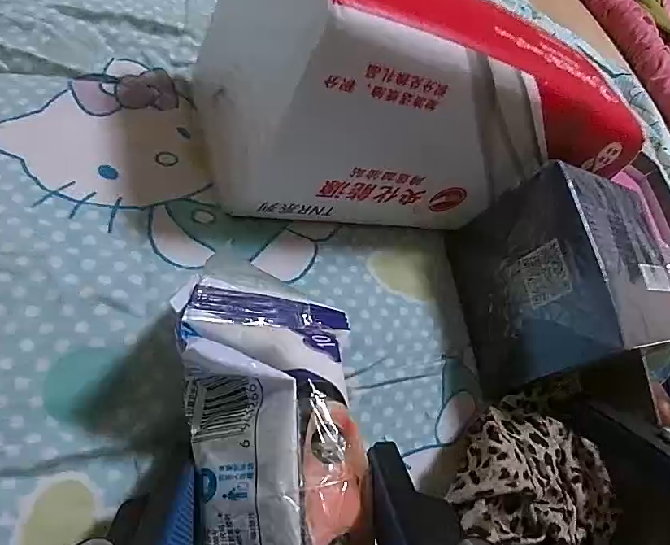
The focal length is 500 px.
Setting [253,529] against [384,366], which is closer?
[253,529]

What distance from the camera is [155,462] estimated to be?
0.113 m

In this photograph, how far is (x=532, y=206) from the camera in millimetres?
181

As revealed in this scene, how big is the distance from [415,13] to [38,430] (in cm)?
14.6

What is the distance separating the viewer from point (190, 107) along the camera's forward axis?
7.11 inches

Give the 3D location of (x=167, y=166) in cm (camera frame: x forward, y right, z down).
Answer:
(16.0, -5.6, -3.7)

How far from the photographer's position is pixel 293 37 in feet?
0.398

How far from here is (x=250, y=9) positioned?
14.0 cm

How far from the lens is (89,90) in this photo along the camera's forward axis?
0.514 ft

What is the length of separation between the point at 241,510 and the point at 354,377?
71mm

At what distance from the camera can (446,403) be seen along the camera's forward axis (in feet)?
0.586

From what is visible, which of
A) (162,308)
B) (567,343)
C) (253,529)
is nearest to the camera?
(253,529)

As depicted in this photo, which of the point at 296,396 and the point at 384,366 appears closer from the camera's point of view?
the point at 296,396

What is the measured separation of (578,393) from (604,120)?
114 millimetres

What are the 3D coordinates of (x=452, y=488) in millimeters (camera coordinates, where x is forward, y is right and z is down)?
(151, 40, 70)

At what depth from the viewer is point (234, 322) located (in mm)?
108

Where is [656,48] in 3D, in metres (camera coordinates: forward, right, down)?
(0.740, 0.619, -0.442)

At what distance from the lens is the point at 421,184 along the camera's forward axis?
173 millimetres

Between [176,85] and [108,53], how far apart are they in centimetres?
3.1

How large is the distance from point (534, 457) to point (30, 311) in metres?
0.168

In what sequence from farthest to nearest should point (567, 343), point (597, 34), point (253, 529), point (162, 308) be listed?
point (597, 34)
point (567, 343)
point (162, 308)
point (253, 529)

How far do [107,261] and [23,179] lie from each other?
0.039 m

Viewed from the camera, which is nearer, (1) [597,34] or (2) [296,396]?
(2) [296,396]
